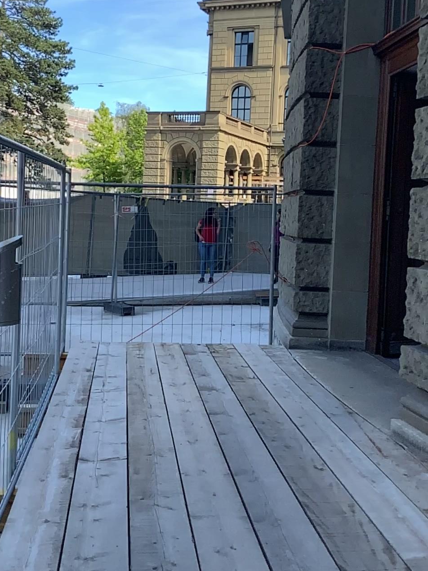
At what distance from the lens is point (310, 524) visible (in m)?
3.38

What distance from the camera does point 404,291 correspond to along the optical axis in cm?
461

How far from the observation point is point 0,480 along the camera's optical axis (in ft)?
13.5

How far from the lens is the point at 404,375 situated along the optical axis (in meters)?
4.59

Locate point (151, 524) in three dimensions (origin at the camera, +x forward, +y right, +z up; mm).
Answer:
(3344, -281, -1074)

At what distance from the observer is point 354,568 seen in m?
3.00

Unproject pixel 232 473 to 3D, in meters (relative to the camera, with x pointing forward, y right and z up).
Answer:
(3.97, 0.10, -1.01)

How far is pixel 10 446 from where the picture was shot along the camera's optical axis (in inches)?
152

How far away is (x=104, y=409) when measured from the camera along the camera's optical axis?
5.05 metres

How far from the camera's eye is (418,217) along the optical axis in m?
4.49

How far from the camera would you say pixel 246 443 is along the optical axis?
445 cm

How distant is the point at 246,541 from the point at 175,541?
1.00ft

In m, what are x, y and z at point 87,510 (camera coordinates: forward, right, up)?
(3.47, -0.59, -1.05)
